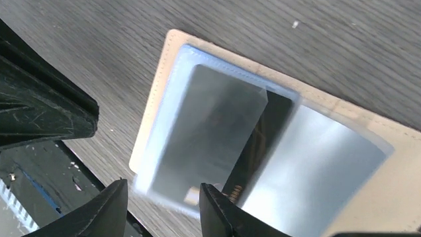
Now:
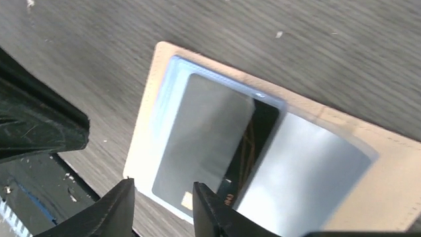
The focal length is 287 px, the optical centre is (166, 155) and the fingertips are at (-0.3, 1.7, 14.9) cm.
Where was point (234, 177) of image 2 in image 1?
[242, 170]
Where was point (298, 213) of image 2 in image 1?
[305, 210]
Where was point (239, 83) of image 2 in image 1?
[251, 74]
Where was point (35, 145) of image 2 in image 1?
[43, 132]
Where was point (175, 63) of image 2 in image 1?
[186, 52]
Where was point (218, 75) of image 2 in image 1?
[230, 66]
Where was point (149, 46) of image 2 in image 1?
[160, 33]
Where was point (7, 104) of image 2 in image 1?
[16, 88]
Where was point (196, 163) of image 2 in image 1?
[201, 157]
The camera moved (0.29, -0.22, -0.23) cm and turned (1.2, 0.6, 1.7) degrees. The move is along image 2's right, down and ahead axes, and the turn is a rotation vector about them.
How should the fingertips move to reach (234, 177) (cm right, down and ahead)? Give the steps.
Same point in image 1: (242, 170)
Lens distortion: small
Without the rotation = (242, 170) rotated by (-1.2, -0.6, -1.7) degrees = (239, 174)
Shift in x = 239 - 234 = 5 px, too small to triangulate
Depth ≈ 16.7 cm
Right of the camera = (x - centre x) * depth / focal length = (234 - 166) * 16.7 / 287 = 4.0 cm
Down from the camera = (y - centre y) * depth / focal length = (177 - 155) * 16.7 / 287 = 1.3 cm
Offset = (right, down, depth) - fingertips = (4.0, 1.3, 16.7) - (-0.3, 1.7, 14.9) = (4.3, -0.4, 1.8) cm
Is that point where the fingertips would close? maybe
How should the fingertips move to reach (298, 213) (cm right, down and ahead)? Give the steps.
Same point in image 1: (305, 210)
Lens distortion: small
Without the rotation = (305, 210) rotated by (-1.2, -0.6, -1.7) degrees = (304, 212)
Shift in x = 304 - 298 = 6 px, too small to triangulate
Depth ≈ 15.5 cm
Right of the camera = (x - centre x) * depth / focal length = (298 - 166) * 15.5 / 287 = 7.1 cm
Down from the camera = (y - centre y) * depth / focal length = (213 - 155) * 15.5 / 287 = 3.1 cm
Offset = (right, down, depth) - fingertips = (7.1, 3.1, 15.5) - (-0.3, 1.7, 14.9) = (7.4, 1.4, 0.6) cm
Is that point where the fingertips would close? no
